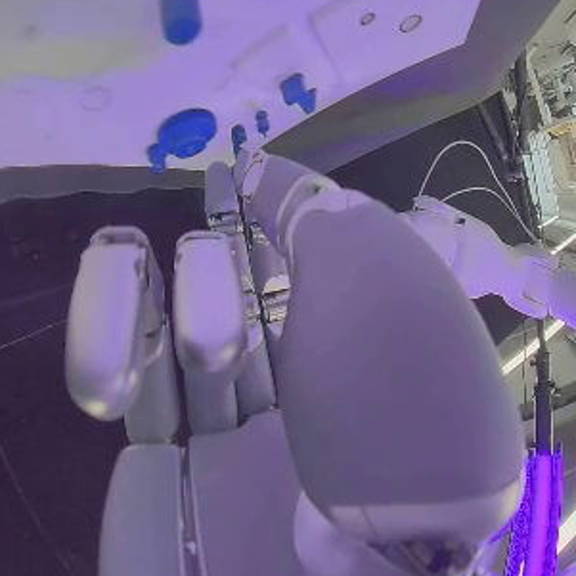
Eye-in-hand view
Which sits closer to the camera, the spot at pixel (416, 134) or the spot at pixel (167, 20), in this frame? the spot at pixel (167, 20)
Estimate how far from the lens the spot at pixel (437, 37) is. roughly 19.5 cm
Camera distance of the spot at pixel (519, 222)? roughly 53.8 cm
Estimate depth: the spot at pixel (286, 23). roughly 14.8 cm
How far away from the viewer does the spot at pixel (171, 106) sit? roughly 19.6 cm
